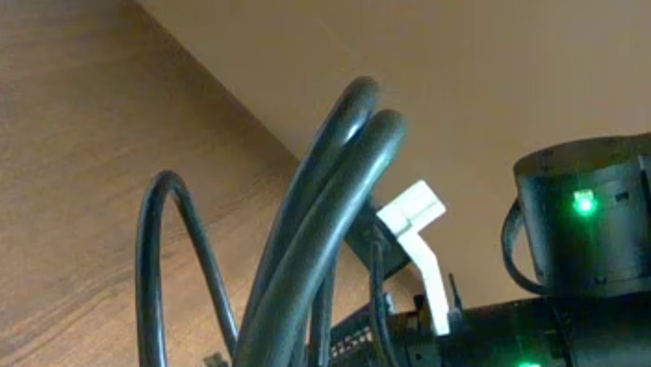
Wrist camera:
Calculate the distance from the point at [648, 89] to the point at [379, 354]. (Unit: inches)
Approximately 26.2in.
distance from camera to the point at [401, 54]? (Unit: inches)
Approximately 34.8in.
Depth comparison between the point at [379, 354] and the point at [210, 95]: which is farther?
The point at [210, 95].
Find the distance between the point at [368, 17] and the camera. (Unit: inches)
Approximately 34.8in.
In the actual world, the point at [620, 340] is how far from the point at [401, 54]? (Unit: inches)
Approximately 25.5in.
